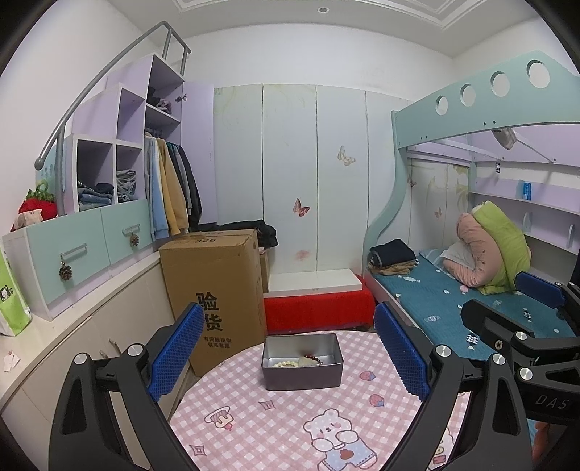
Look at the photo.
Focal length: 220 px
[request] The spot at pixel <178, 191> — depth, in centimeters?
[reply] 115.7 centimeters.
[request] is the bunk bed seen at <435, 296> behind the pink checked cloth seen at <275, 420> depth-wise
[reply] Yep.
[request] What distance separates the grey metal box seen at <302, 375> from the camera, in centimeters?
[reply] 34.9 centimeters.
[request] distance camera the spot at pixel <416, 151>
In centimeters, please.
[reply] 153.3 centimeters.
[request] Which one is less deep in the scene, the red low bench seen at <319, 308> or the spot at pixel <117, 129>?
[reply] The spot at pixel <117, 129>.
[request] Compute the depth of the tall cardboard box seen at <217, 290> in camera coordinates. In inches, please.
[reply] 38.9 inches.
